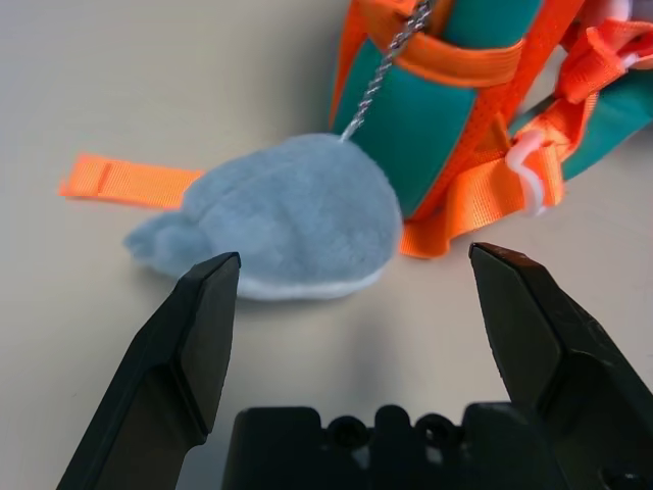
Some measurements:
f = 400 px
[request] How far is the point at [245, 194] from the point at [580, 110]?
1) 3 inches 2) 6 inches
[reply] 2
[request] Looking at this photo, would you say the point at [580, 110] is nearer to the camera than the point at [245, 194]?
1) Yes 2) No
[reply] 2
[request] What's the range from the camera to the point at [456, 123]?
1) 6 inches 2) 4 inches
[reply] 1
